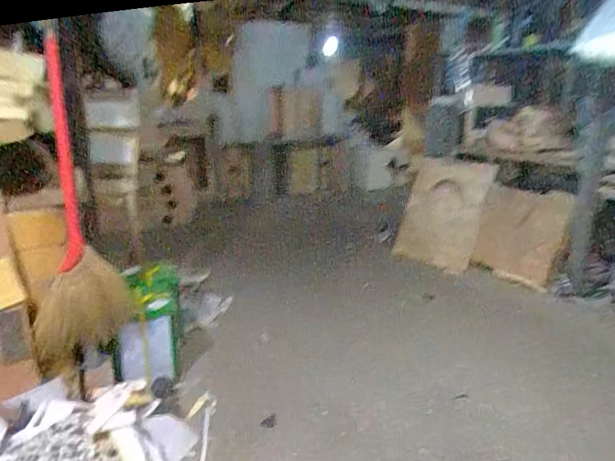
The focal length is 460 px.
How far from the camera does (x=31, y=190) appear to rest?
1.482 metres

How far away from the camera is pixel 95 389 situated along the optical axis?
1581 mm

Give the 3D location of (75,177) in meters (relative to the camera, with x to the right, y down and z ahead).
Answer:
(-0.788, -0.180, 1.560)

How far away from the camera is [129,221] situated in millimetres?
2500

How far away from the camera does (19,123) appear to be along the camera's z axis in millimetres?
1420

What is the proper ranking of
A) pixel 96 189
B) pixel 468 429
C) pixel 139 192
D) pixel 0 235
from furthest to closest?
pixel 139 192, pixel 96 189, pixel 468 429, pixel 0 235

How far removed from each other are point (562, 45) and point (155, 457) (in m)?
2.666

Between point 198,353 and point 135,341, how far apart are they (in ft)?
2.408

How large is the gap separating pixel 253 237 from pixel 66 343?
1331mm

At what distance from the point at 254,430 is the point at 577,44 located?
2418 mm

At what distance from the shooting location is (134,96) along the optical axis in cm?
201.2

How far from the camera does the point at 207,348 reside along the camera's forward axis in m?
2.431

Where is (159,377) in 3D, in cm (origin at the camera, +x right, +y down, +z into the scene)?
(-58.9, 58.6, 183.0)

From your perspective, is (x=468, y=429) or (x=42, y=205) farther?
(x=468, y=429)

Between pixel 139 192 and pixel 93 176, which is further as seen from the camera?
pixel 139 192

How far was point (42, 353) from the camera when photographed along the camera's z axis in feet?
5.030

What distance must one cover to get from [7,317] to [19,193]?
40.4 centimetres

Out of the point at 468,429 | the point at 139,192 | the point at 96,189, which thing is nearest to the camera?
the point at 468,429

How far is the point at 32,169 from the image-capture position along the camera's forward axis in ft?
4.796

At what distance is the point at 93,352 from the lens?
1.645m

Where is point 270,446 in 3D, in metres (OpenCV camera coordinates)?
(-0.125, 0.739, 1.570)

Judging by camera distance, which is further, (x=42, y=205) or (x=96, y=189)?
(x=96, y=189)

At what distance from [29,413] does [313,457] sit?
0.888 metres
